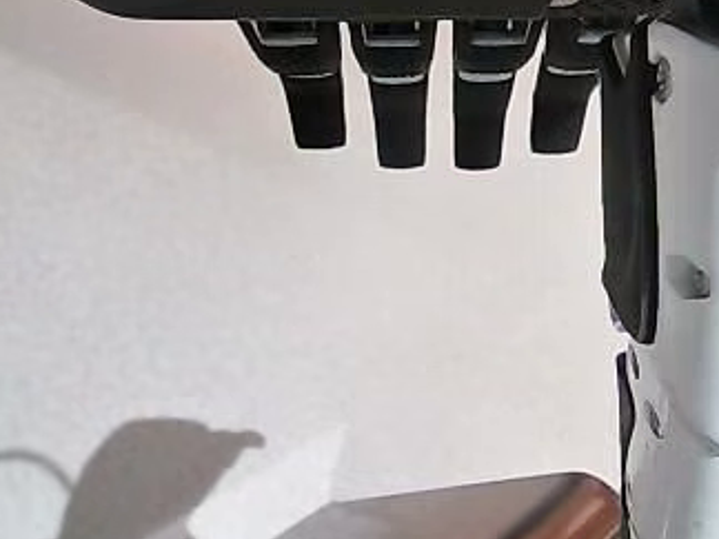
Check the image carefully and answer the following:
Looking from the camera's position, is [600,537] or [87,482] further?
[87,482]

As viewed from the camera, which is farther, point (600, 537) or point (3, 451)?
point (3, 451)

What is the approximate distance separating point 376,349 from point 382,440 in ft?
0.299

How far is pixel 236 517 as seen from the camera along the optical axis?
63.1 cm

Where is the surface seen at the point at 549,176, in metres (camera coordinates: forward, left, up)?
(0.973, -0.264, 0.129)

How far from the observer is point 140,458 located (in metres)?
0.625

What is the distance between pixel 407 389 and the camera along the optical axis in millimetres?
747

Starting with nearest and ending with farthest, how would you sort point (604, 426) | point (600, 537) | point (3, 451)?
point (600, 537)
point (3, 451)
point (604, 426)

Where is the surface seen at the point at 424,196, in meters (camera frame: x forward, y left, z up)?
(0.867, -0.080, 0.089)

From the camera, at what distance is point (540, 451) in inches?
30.69

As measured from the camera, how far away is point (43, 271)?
2.171 feet

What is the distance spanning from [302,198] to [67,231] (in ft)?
0.761

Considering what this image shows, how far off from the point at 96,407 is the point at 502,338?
42.3 cm

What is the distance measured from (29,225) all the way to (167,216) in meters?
0.117

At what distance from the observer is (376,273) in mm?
792

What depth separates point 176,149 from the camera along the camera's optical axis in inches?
30.08

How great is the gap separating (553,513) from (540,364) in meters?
0.486

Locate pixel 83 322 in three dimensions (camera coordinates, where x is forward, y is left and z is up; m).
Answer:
(0.654, 0.232, -0.043)

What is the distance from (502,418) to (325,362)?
206mm

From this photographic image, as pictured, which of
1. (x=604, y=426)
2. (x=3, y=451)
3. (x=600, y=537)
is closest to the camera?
(x=600, y=537)

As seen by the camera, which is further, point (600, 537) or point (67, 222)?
point (67, 222)

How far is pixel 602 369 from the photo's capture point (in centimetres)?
86.3

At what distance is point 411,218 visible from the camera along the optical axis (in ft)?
2.774
